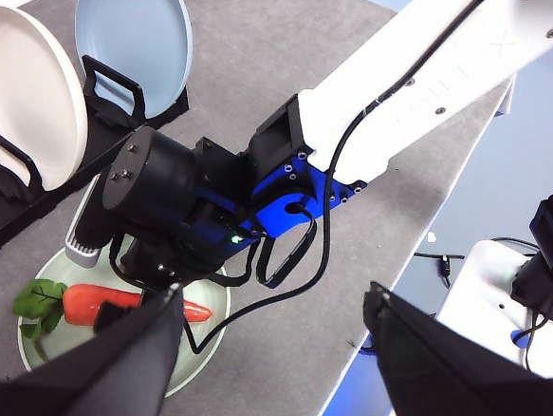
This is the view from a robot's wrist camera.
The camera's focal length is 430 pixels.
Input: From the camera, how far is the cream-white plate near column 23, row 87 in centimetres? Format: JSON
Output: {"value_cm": 49.0}
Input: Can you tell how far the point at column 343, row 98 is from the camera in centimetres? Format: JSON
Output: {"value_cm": 24.8}
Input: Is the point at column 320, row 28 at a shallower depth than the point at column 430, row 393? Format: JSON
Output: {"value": false}
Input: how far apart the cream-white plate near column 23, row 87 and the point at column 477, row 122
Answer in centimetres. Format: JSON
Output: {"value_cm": 61.1}
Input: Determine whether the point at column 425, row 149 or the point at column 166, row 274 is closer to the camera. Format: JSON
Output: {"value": "point at column 166, row 274"}
